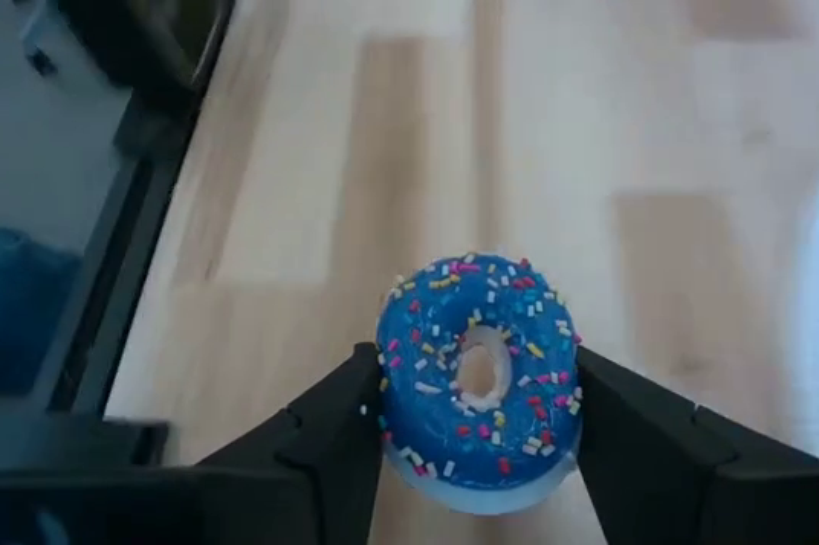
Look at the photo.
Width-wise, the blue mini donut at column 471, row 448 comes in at 37 millimeters.
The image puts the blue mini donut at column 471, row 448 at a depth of 87 millimeters.
